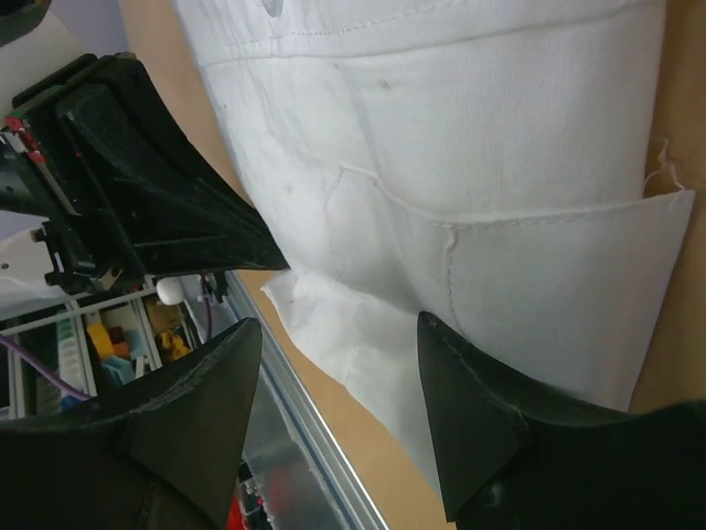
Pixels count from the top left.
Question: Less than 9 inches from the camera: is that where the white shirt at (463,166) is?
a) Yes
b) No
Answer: a

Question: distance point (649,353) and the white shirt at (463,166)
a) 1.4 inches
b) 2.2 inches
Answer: b

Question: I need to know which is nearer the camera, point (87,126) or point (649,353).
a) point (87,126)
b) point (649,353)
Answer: b

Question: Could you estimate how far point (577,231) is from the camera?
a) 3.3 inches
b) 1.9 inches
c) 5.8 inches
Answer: a

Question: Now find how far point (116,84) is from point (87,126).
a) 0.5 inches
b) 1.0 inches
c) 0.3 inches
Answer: b

